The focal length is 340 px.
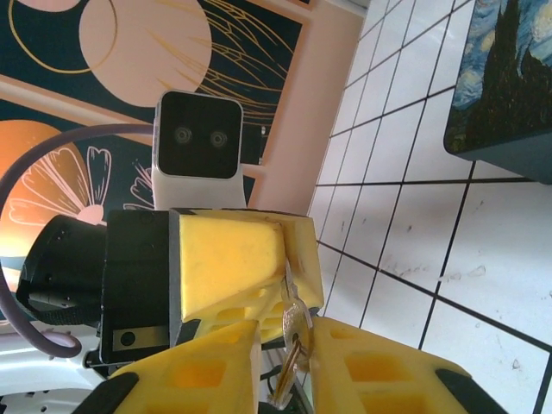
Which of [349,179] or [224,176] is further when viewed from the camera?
[349,179]

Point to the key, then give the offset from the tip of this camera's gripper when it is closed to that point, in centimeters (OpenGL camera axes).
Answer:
(296, 326), offset (0.3, 0.4, 0.5)

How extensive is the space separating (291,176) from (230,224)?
0.632m

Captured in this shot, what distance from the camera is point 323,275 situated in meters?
0.523

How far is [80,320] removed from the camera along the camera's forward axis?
22.7cm

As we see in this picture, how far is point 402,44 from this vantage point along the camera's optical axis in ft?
1.575

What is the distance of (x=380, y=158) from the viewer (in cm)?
44.8

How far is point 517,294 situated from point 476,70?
0.142 m

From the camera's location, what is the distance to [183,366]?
0.071 metres

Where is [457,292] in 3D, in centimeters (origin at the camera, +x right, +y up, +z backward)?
(14.1, -6.4, -26.2)

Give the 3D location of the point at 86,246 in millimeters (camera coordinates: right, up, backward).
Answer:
(-121, -23, -216)

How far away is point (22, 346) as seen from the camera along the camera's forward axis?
0.949 ft

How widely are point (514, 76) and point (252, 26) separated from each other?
64.6cm

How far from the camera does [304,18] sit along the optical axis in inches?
28.54

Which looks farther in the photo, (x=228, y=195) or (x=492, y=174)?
(x=492, y=174)

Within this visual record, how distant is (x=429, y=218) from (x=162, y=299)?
0.258 meters

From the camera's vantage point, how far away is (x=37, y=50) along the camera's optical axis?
632mm

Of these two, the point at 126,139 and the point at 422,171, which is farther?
the point at 126,139
